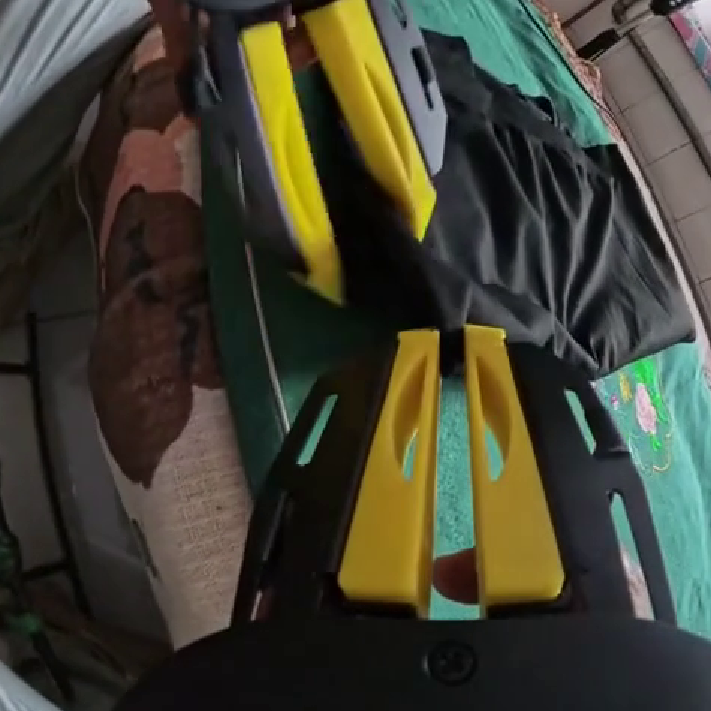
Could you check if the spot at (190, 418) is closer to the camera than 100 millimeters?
No
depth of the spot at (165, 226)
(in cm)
I'd estimate 27.1 centimeters.
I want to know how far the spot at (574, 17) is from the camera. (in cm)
136.6 centimeters from the camera.
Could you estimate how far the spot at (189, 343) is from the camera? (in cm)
Around 25.8 centimeters.
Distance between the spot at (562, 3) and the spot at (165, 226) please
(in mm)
Best guess: 1989 millimeters.
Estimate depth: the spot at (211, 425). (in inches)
Around 9.9 inches.
